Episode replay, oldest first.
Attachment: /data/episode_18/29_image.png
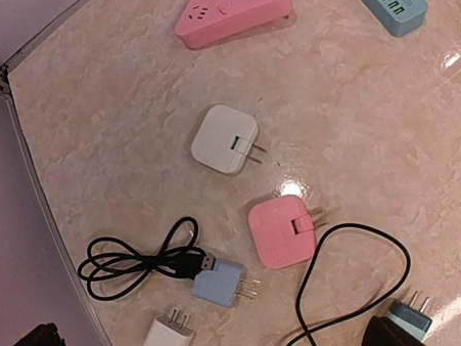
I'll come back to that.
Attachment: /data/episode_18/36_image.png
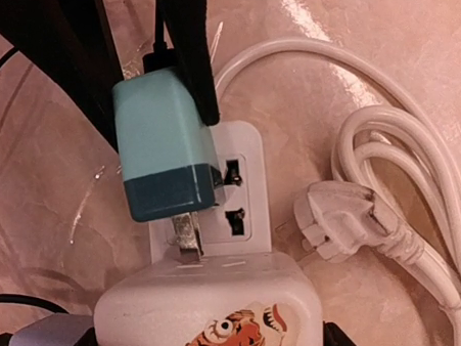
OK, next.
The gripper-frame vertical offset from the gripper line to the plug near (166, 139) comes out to 1.9 inches up.
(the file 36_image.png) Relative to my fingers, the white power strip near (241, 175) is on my right.
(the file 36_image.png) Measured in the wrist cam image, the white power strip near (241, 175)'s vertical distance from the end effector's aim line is 0.9 inches up.
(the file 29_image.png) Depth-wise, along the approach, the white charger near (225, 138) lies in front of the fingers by 11.1 inches.
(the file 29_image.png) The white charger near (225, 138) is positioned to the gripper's right.
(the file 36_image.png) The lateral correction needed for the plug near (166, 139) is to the left.
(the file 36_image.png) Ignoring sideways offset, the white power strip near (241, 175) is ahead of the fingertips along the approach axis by 2.4 inches.
